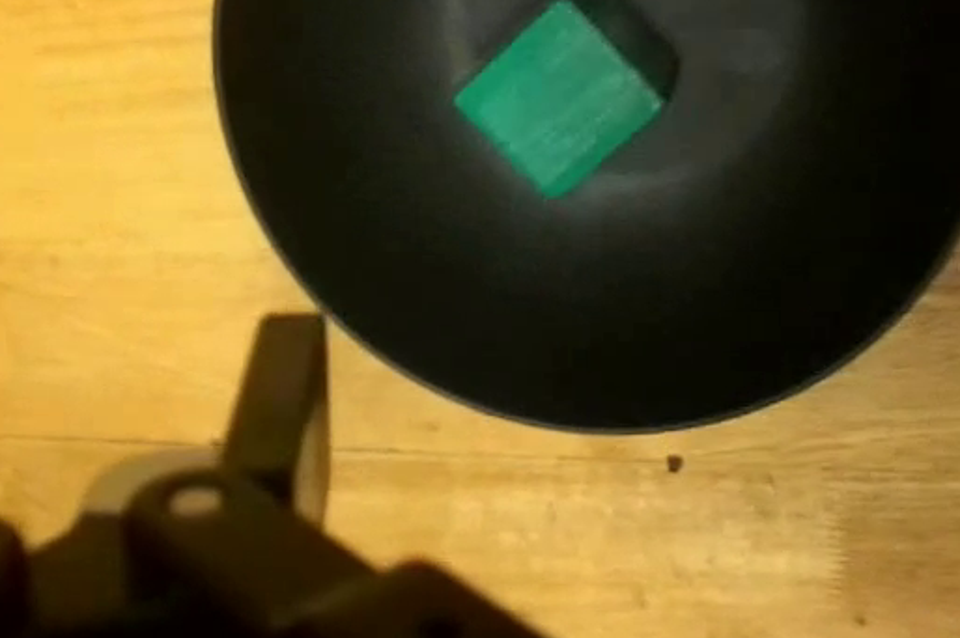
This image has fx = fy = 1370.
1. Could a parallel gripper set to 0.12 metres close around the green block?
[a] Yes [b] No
a
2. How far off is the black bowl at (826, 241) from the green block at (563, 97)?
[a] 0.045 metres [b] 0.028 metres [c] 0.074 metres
c
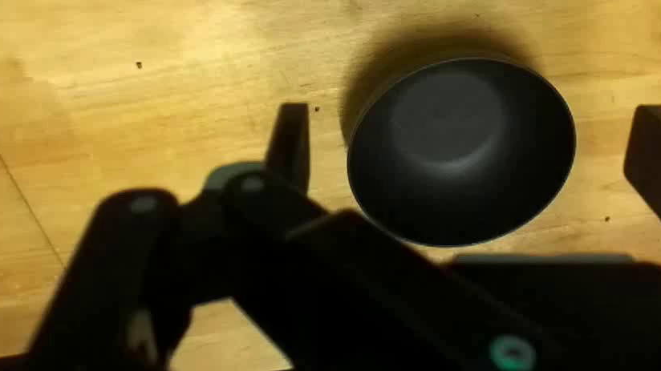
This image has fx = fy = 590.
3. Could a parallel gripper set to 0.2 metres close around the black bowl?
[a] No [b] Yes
b
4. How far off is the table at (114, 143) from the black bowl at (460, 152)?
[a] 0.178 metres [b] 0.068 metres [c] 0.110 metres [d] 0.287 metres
d
